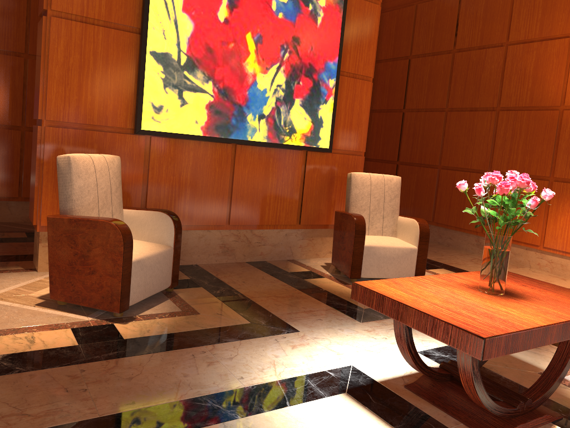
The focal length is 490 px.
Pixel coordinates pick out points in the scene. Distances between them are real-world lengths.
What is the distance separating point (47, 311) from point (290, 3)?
10.8 ft

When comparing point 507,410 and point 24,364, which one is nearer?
point 507,410

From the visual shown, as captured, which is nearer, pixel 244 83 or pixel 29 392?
pixel 29 392

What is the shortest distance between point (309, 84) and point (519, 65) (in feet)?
9.47

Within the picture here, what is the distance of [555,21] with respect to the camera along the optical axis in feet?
18.4

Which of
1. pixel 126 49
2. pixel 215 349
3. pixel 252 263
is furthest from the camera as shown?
pixel 252 263

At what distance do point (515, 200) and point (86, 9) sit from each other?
3266 millimetres

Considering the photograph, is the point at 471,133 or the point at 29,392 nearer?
the point at 29,392

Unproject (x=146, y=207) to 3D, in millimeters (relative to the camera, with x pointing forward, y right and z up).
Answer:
(4162, -1167, -108)

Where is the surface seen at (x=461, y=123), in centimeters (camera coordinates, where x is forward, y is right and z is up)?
(665, 238, 95)

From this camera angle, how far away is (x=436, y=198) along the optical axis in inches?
275

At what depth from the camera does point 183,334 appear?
2882 mm

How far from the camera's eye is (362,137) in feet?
17.5

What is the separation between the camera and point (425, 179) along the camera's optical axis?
23.4ft

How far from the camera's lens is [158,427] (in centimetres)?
194

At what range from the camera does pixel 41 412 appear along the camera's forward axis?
1964mm

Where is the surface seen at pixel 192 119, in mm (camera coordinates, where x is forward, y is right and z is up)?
(4212, -787, 637)

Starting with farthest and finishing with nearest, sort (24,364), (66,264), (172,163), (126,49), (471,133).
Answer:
(471,133) → (172,163) → (126,49) → (66,264) → (24,364)

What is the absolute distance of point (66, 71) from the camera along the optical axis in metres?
3.70

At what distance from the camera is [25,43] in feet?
17.9

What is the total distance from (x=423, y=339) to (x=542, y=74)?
4.05 meters

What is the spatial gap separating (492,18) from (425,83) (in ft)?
4.10

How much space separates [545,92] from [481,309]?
451 cm
